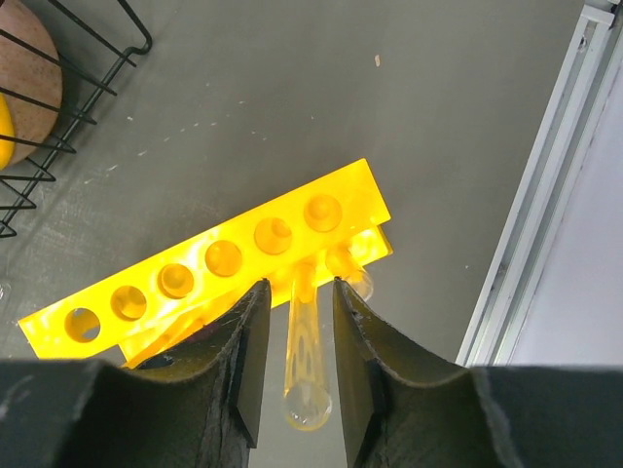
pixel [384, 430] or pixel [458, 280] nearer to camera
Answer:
pixel [384, 430]
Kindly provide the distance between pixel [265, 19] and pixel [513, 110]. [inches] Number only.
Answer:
8.3
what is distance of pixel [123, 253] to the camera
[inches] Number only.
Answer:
12.4
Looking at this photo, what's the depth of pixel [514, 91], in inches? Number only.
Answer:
12.0
